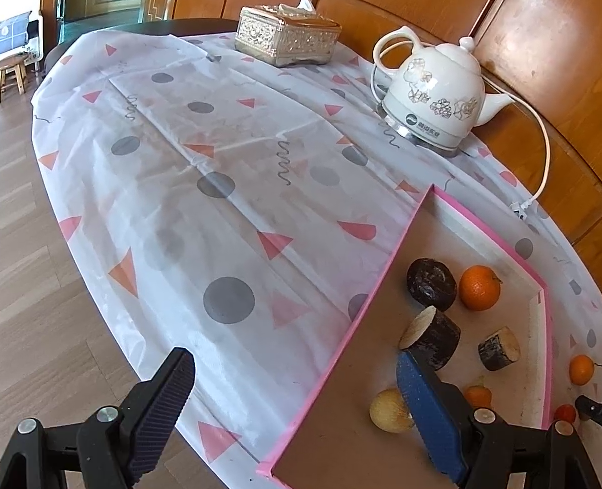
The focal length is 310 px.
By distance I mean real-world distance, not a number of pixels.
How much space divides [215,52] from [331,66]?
238 mm

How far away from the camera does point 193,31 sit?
531mm

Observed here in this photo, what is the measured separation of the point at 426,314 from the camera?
7.54 inches

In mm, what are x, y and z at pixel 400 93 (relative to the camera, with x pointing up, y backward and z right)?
(236, -419, 154)

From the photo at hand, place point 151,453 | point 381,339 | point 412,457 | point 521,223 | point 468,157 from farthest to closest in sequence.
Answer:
point 468,157
point 521,223
point 381,339
point 412,457
point 151,453

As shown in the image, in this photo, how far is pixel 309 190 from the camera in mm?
276

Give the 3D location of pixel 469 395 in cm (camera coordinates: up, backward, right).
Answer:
(-10.3, -17.2, 11.8)

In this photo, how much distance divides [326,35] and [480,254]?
1.577ft

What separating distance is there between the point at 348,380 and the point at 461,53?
1.554 feet

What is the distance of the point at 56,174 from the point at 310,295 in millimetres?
257

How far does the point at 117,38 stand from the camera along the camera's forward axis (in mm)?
372

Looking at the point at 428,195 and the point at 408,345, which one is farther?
the point at 428,195

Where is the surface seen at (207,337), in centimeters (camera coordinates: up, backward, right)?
(-5.4, -16.9, -5.5)

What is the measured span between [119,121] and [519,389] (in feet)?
1.544

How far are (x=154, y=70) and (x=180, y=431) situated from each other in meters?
0.445

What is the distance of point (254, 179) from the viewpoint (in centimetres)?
26.0

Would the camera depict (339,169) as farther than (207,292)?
Yes

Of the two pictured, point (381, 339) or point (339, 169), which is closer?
point (381, 339)

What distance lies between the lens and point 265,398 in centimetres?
15.7

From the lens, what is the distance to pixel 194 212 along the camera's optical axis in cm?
21.6

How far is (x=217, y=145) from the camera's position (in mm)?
278

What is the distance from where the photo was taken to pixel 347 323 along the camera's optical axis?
0.198m

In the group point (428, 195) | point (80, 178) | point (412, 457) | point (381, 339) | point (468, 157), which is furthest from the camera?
point (468, 157)
